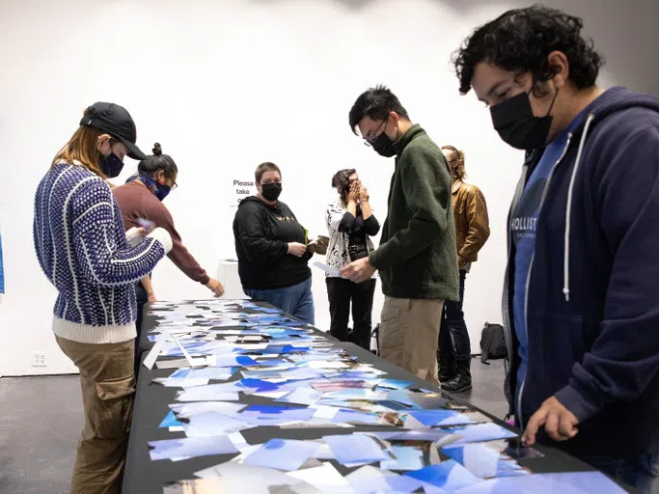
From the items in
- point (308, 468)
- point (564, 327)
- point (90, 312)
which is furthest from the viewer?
point (90, 312)

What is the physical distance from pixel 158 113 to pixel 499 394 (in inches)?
117

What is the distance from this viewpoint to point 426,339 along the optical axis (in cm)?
198

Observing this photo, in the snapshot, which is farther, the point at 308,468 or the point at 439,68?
the point at 439,68

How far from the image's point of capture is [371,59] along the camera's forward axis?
454cm

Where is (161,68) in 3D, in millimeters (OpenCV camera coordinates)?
(-1226, -1300, 4100)

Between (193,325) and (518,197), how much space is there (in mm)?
1225

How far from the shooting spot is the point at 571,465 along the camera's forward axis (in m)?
0.79

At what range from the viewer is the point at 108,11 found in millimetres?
3983

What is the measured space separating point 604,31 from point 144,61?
12.5ft

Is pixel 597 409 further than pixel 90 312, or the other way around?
pixel 90 312

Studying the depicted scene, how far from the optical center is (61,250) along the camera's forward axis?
140cm

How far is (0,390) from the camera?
11.5ft

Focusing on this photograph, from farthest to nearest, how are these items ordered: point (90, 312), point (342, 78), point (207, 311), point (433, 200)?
point (342, 78) → point (207, 311) → point (433, 200) → point (90, 312)

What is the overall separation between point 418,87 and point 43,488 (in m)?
3.80

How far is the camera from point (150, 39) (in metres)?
4.07

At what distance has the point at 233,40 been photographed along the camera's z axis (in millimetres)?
4247

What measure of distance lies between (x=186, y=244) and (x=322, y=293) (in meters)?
1.12

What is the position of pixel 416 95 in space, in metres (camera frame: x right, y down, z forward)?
(0.69, -1.22, 4.63)

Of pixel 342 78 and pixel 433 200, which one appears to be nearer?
pixel 433 200

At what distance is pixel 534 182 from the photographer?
1.03m

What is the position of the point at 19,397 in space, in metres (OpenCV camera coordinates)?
(-1.87, 0.91, 3.34)

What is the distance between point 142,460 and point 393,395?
0.51 m
